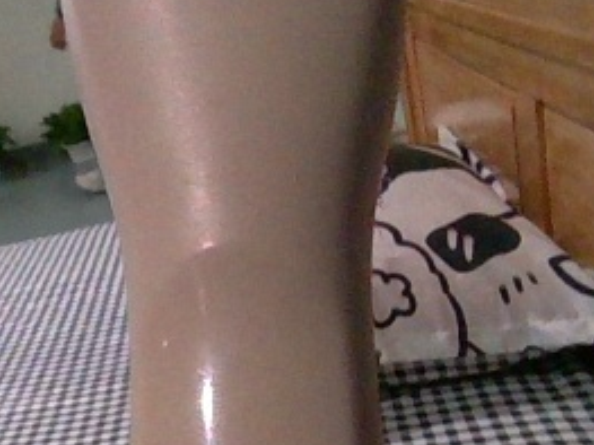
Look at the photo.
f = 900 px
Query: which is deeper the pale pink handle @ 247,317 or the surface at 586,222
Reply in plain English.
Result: As for the pale pink handle @ 247,317 and the surface at 586,222, the farther away is the surface at 586,222.
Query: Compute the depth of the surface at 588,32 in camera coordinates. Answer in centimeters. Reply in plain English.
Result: Relative to the camera, the surface at 588,32 sits at a depth of 81 cm.
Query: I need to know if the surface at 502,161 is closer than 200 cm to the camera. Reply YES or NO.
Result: YES.
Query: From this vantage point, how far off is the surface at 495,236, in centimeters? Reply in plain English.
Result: The estimated depth of the surface at 495,236 from the camera is 88 cm.
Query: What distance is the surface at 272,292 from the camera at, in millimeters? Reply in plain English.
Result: Seen from the camera, the surface at 272,292 lies at a depth of 78 mm.
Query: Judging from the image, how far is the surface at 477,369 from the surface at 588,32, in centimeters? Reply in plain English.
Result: The surface at 477,369 and the surface at 588,32 are 31 cm apart.
